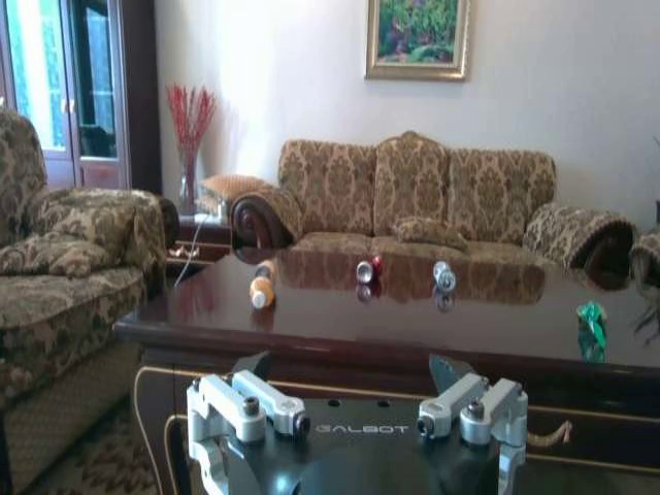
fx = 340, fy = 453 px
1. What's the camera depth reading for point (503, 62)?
Roughly 8.5ft.
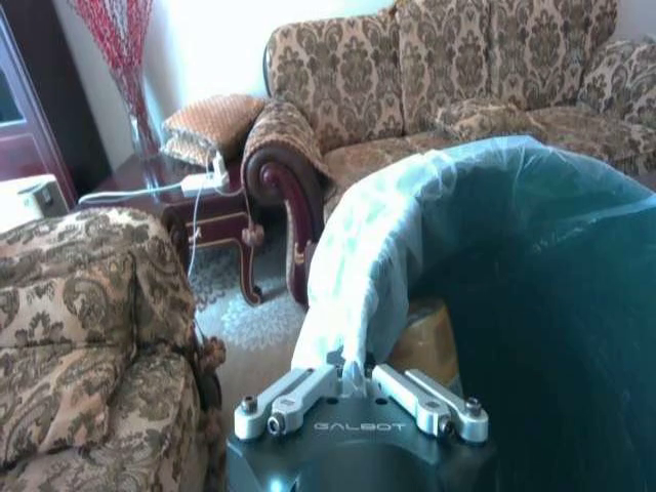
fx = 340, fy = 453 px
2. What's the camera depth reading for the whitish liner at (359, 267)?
Roughly 0.6ft.
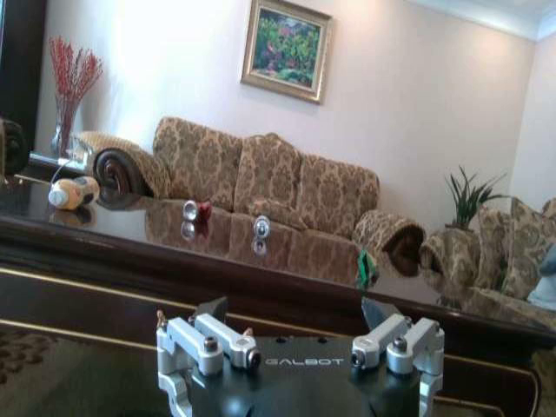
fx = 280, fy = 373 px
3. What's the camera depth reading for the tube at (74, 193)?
Roughly 2.4ft.
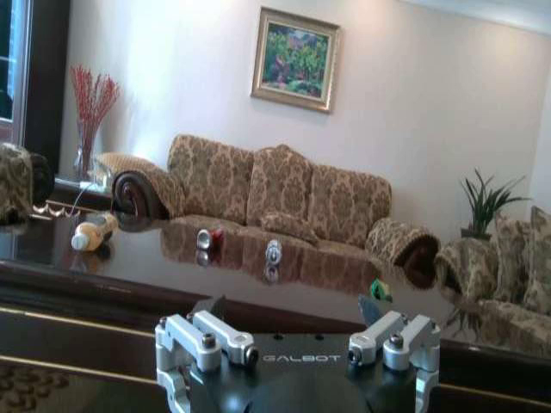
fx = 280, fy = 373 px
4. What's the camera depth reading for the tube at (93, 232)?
Roughly 2.5ft.
